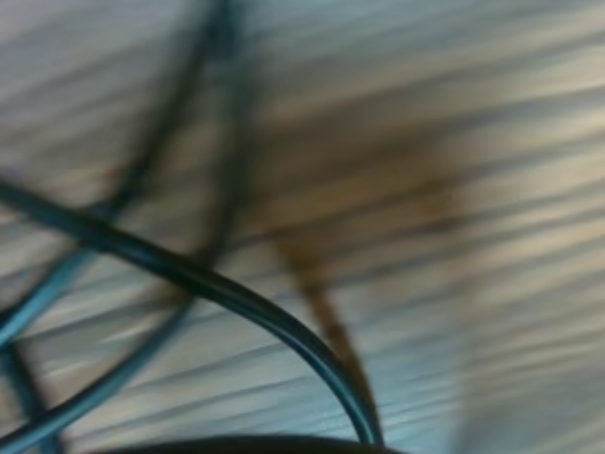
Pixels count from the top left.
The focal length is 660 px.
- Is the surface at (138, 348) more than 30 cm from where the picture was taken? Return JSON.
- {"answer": false}
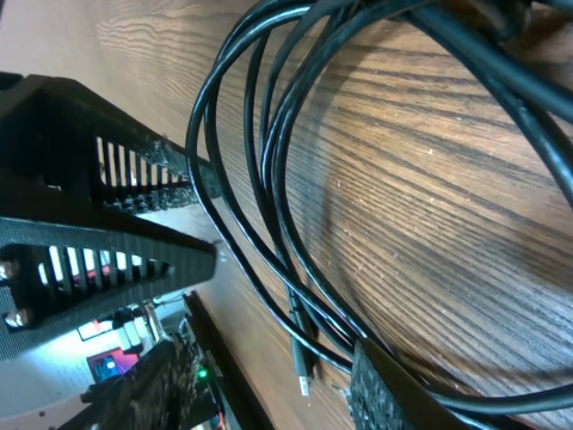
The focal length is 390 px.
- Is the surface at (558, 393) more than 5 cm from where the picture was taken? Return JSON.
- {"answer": true}
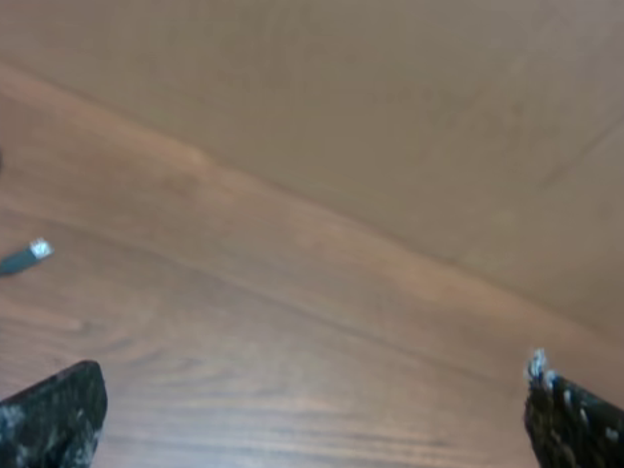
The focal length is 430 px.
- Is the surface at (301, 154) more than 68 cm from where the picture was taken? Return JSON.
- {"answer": false}
